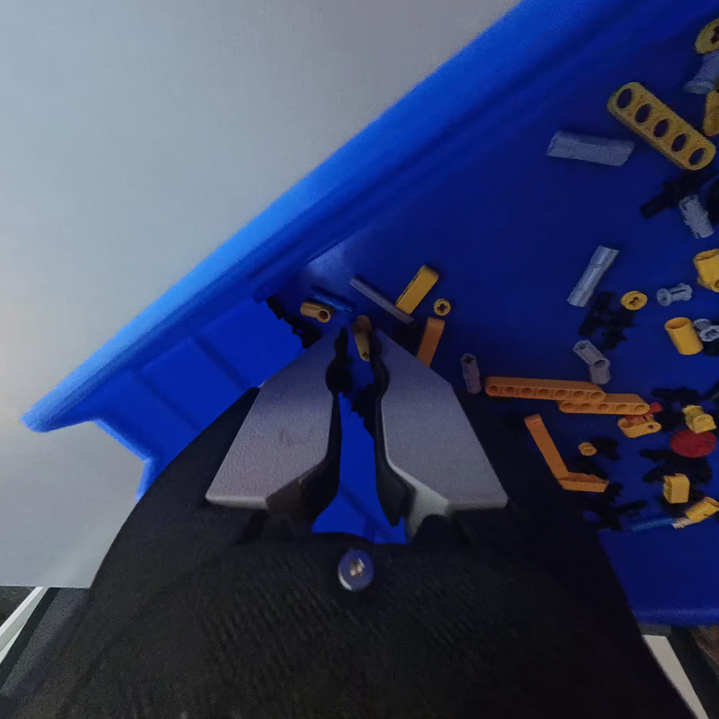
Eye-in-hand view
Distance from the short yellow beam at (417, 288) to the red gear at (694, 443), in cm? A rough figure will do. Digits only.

16

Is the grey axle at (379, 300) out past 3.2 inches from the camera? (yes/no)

Yes

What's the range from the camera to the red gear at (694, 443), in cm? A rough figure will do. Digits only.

15

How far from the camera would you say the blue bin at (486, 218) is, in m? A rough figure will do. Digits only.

0.12

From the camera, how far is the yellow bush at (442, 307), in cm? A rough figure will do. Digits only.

14

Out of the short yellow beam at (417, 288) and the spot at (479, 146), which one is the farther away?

short yellow beam at (417, 288)

